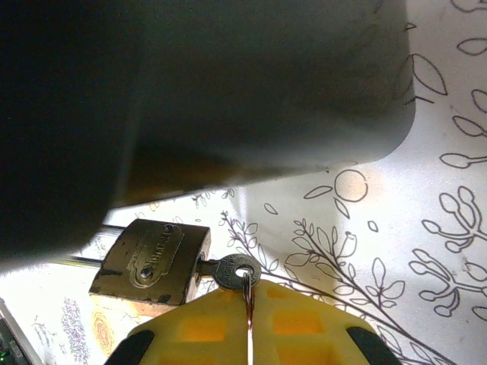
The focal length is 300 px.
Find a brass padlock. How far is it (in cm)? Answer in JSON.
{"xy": [148, 275], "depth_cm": 7.9}
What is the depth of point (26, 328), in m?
0.354
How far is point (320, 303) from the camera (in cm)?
7.4
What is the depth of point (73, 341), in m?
0.245
